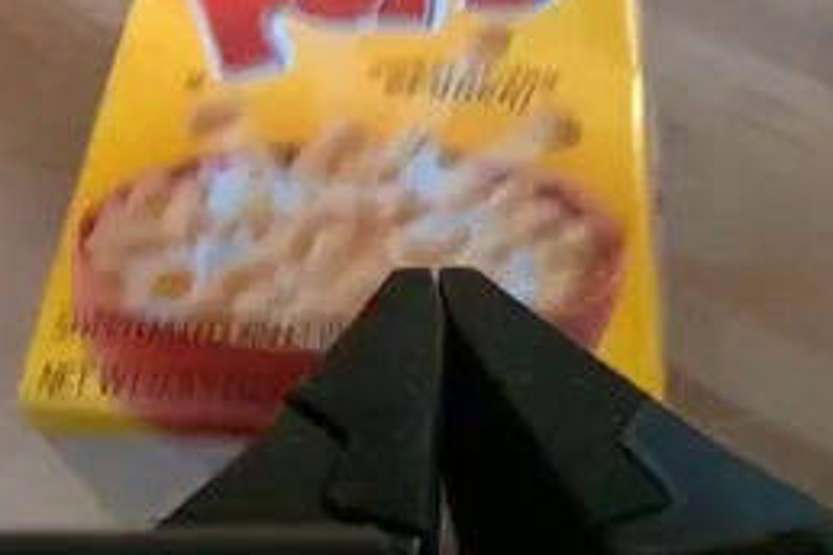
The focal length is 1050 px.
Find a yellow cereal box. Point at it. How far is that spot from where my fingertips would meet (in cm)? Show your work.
Where the fingertips would meet: pixel (451, 310), depth ≈ 10.9 cm
Yellow cereal box: pixel (460, 114), depth ≈ 14.3 cm
Ahead = object depth - fingertip depth = 14.3 - 10.9 = 3.4 cm
Right of the fingertips ≈ 0.5 cm
Down from the fingertips ≈ -2.1 cm
Distance = √(ahead² + right² + down²) = √(3.4² + 0.5² + (-2.1)²) = 4.0 cm
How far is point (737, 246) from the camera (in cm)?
16.1
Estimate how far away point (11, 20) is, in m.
0.214
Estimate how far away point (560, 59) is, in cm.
14.6
